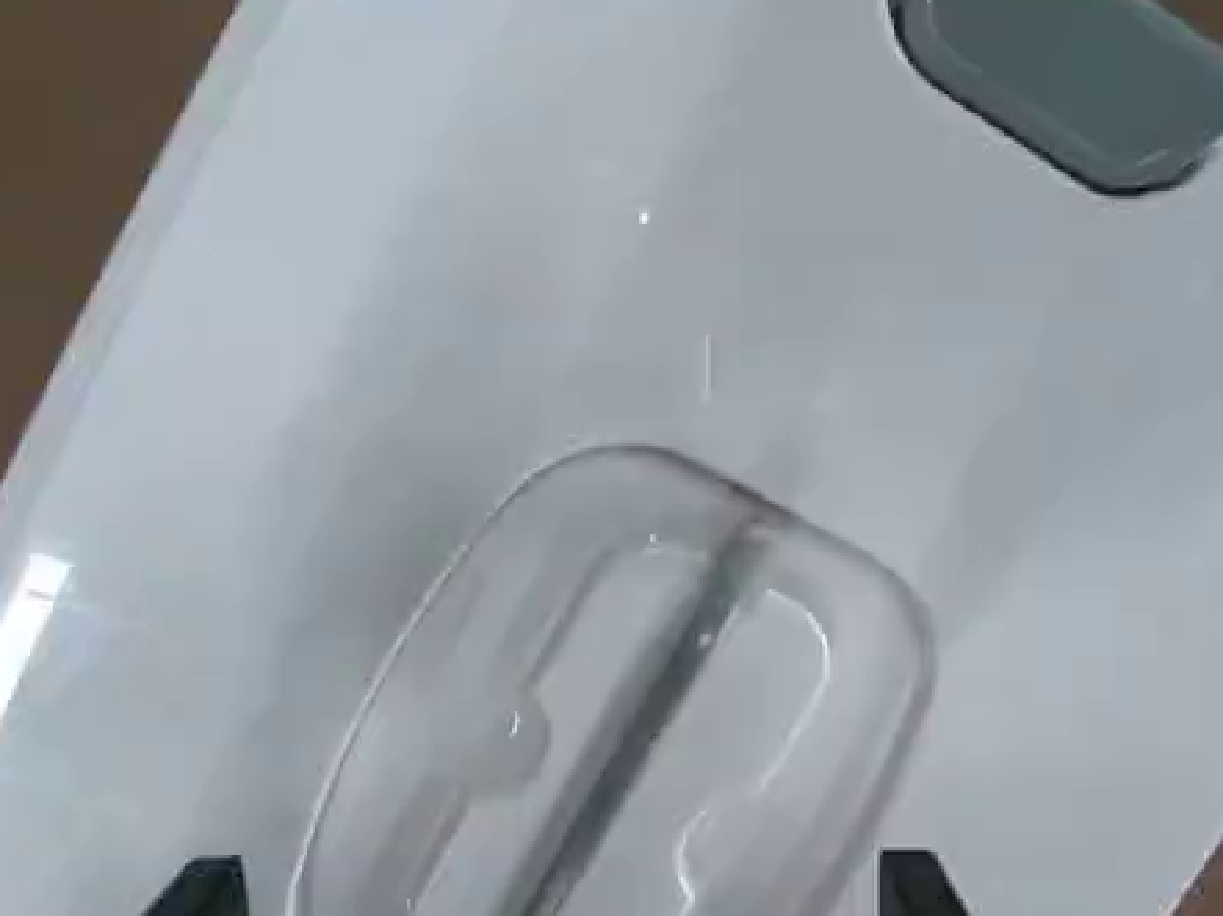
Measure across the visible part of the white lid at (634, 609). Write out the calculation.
True size ~ 23.0 cm
Endpoints: (76, 330), (1187, 886)
Size in pixels = sqrt((1187 - 76)**2 + (886 - 330)**2) = 1242 px
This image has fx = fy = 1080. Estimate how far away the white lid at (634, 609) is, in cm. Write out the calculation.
Distance from the camera = focal length * true size / size in pixels = 1080 * 23.0 / 1242 = 20.0 cm
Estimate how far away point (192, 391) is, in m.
0.173
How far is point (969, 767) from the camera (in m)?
0.203
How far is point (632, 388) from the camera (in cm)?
18.0
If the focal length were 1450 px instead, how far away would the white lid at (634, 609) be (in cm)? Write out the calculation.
Distance from the camera = focal length * true size / size in pixels = 1450 * 23.0 / 1242 = 26.9 cm
